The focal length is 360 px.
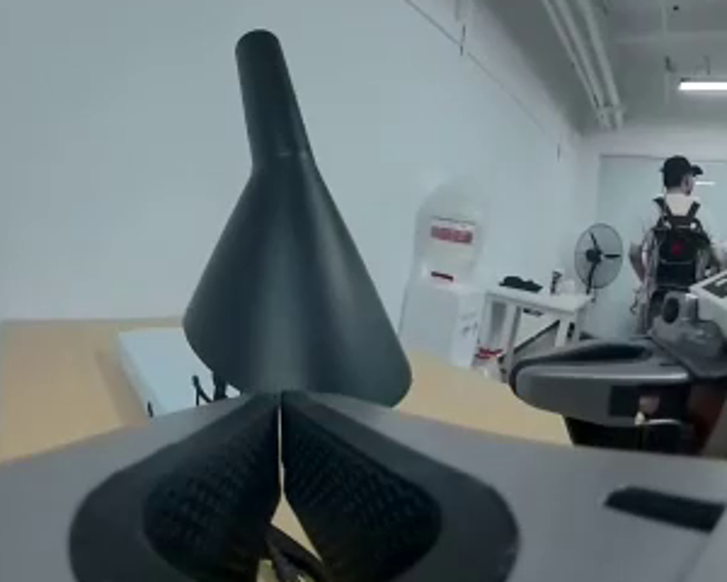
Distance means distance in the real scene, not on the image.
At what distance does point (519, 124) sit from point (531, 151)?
0.393 m

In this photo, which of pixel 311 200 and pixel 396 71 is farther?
pixel 396 71

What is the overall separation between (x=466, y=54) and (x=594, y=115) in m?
3.752

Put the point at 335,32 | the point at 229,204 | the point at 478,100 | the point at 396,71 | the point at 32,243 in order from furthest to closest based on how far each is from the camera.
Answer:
the point at 478,100
the point at 396,71
the point at 335,32
the point at 229,204
the point at 32,243

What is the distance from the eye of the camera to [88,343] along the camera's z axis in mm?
660

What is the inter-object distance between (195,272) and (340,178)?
2.139 ft

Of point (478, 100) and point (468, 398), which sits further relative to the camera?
point (478, 100)

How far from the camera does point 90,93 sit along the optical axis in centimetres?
61.1

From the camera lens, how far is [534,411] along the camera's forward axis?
2.657 feet

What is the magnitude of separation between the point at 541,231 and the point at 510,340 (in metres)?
1.175

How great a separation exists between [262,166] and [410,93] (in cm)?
157.4

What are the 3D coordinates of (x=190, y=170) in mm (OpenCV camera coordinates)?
(-464, -317, 874)

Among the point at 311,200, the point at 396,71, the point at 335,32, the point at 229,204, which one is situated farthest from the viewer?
the point at 396,71

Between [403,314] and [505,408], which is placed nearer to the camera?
[505,408]

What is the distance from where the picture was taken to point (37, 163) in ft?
1.883

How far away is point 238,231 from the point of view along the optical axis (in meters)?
0.211

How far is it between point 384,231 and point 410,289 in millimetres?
372

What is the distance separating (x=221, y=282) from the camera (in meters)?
0.202

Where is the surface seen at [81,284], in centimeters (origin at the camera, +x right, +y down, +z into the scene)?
(-68.1, 1.7, 73.5)

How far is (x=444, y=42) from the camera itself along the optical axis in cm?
168.5

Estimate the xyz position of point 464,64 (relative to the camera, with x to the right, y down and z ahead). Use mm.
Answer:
(640, -1255, 1875)

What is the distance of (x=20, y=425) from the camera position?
37.5 centimetres

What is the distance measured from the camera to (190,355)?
0.628 metres
